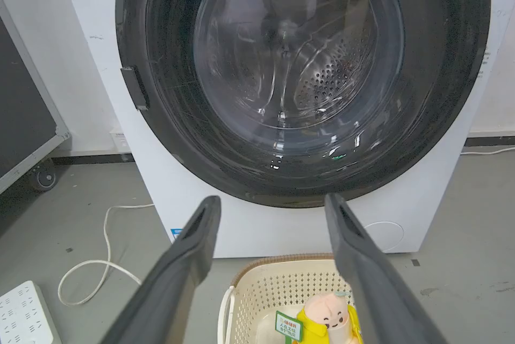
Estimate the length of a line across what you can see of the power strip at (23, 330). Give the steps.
Real size ≈ 10.9 cm
Opposite edges: (0, 340), (51, 320)
Size in the image = √((51 − 0)² + (340 − 320)²) = 55 px
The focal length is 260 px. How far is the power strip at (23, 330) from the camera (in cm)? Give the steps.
Depth = focal length × real size / size in the image = 260 × 10.9 / 55 = 51.5 cm
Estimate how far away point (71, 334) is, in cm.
56.9
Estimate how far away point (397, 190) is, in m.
0.52
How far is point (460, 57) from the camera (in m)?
0.34
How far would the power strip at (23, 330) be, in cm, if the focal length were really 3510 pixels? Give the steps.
Depth = focal length × real size / size in the image = 3510 × 10.9 / 55 = 695.6 cm
